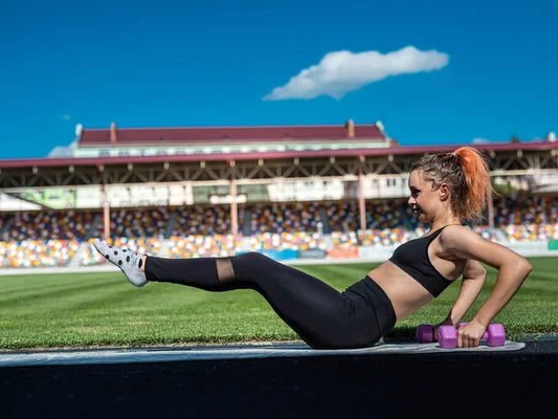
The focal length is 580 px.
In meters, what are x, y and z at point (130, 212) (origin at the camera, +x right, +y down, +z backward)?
(-8.98, 0.16, -35.40)

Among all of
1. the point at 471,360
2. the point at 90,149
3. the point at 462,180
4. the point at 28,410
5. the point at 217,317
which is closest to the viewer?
the point at 28,410

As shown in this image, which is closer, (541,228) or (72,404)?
(72,404)

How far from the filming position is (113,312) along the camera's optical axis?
841 centimetres

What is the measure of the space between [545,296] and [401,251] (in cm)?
626

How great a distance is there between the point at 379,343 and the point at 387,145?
60.0 metres

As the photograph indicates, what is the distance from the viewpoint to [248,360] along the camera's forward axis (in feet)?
10.4

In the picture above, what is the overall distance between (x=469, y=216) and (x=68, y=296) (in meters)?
9.98

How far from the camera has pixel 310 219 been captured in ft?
112

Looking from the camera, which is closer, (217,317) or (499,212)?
(217,317)

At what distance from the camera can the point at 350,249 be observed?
96.5 feet

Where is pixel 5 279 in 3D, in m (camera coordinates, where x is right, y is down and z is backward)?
(-9.78, 2.49, -21.02)

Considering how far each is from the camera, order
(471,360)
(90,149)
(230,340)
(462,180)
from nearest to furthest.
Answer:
(471,360), (462,180), (230,340), (90,149)

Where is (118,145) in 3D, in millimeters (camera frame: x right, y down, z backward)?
(-16369, -6581, -59915)

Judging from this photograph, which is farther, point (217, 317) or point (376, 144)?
point (376, 144)

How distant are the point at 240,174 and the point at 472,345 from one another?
100 ft

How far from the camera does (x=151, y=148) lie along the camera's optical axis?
6113cm

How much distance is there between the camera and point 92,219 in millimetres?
35018

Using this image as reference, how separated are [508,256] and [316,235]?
29880mm

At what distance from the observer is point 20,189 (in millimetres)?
33397

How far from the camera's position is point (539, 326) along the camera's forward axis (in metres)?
4.99

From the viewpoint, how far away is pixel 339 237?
3266cm

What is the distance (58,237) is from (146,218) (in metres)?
4.95
